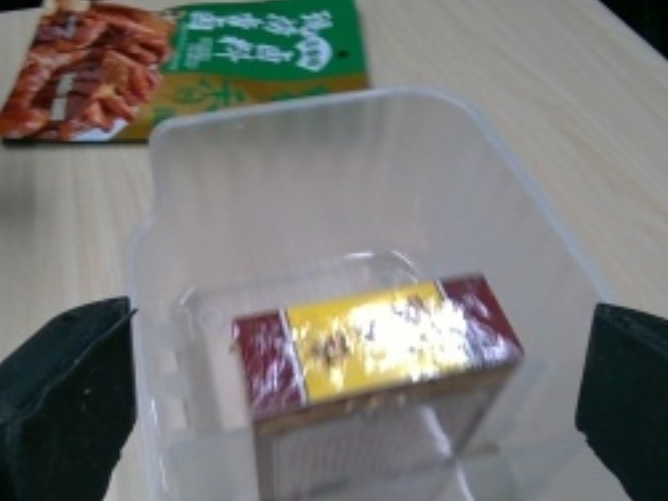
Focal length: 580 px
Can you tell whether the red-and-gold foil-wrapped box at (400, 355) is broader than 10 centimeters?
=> No
